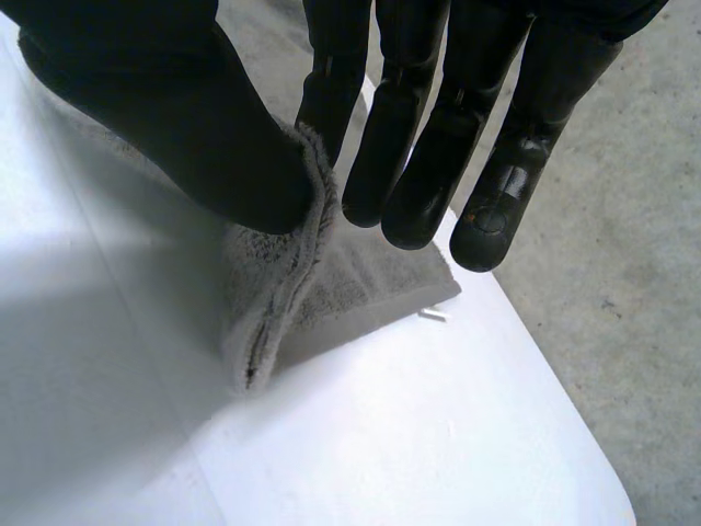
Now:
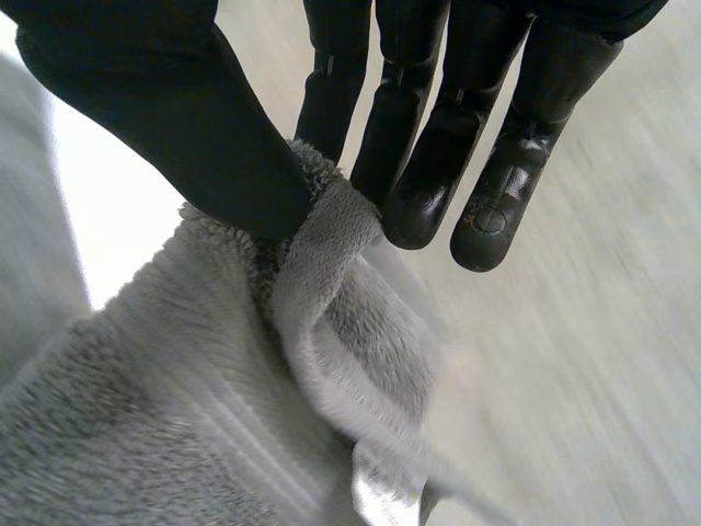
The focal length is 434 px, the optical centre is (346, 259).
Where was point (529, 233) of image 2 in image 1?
[660, 35]
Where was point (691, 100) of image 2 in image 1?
out of view
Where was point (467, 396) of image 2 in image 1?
[592, 220]
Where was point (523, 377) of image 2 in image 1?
[654, 192]
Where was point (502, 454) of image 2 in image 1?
[633, 270]
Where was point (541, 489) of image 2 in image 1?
[678, 297]
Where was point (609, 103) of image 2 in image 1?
out of view
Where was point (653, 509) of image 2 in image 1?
out of view
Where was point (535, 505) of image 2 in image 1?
[671, 313]
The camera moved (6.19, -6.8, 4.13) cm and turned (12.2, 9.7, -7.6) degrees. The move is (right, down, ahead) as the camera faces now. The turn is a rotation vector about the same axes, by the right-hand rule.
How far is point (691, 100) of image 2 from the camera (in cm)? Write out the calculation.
Match in image 1: out of view, so can't triangulate
Estimated depth ≈ 51.5 cm
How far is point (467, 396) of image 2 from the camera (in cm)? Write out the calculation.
Match in image 1: (592, 220)
Lens distortion: small
Corrected for the turn = (592, 220) rotated by (-12.2, -9.7, 7.6) degrees = (501, 338)
Shift in y = 338 - 396 = -58 px
Pixels from centre = 338 - 259 = 79 px
Depth = (focal length * move down - pixels from centre * move ahead) / shift = (434 * (-6.8) - 79 * 4.13) / (-58) = (-2951.2 - 326.27) / (-58) = -3277.47 / (-58) = 56.5 cm
